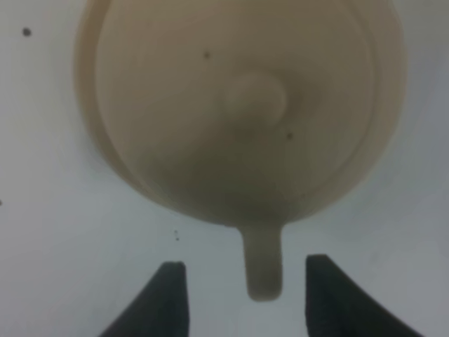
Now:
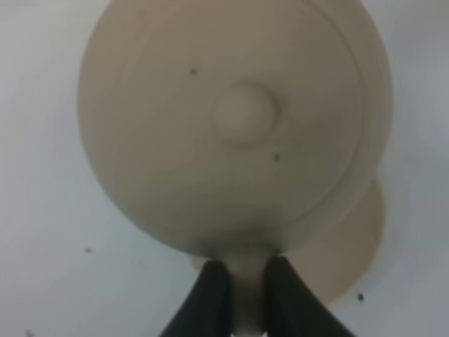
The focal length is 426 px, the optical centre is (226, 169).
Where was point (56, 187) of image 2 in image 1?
out of view
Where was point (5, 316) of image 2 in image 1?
out of view
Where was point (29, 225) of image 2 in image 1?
out of view
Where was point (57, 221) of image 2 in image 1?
out of view
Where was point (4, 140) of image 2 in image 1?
out of view
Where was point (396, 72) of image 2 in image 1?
out of view
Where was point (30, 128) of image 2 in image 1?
out of view
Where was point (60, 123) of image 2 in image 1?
out of view
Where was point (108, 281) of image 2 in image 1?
[43, 240]
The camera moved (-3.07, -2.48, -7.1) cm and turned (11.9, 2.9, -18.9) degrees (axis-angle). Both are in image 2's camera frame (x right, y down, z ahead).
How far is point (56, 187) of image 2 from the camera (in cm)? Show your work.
Same point in image 1: out of view, so can't triangulate
Estimated depth ≈ 23.5 cm
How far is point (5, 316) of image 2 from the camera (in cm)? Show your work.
Same point in image 1: out of view, so can't triangulate
Estimated depth ≈ 23.9 cm
